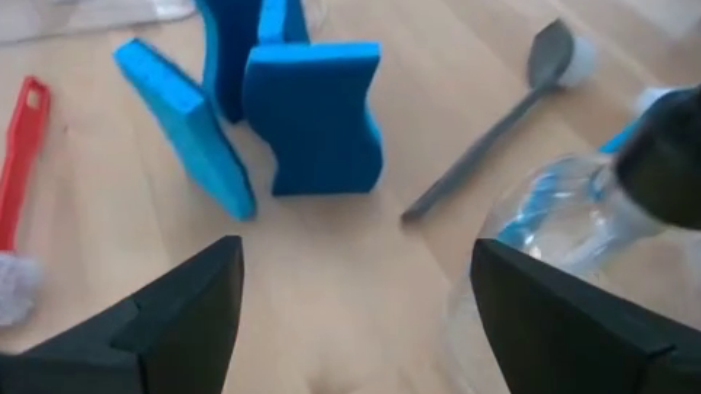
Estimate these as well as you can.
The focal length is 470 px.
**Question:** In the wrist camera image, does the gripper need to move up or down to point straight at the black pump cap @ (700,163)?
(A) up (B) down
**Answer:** A

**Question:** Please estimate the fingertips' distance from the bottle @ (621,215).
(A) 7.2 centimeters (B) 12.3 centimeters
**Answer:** A

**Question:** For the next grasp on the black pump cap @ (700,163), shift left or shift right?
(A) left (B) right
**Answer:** B

